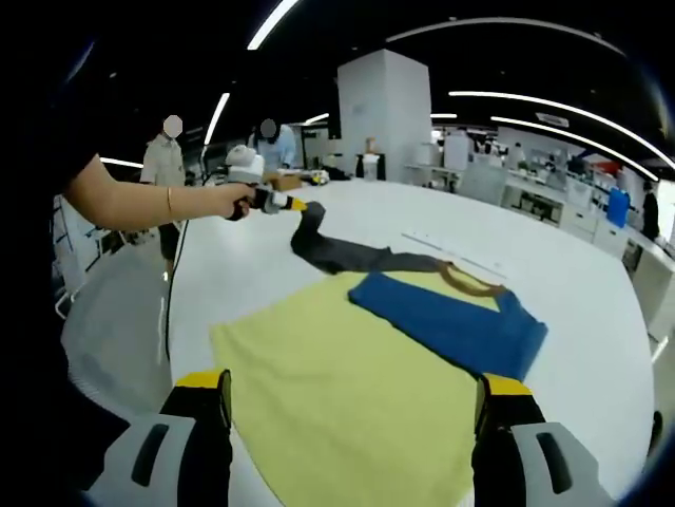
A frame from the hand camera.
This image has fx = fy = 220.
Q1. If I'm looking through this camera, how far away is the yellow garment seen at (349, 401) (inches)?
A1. Around 7.9 inches.

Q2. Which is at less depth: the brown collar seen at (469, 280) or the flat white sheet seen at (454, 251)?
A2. The nearer one is the brown collar.

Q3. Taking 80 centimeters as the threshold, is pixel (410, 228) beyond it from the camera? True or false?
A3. false

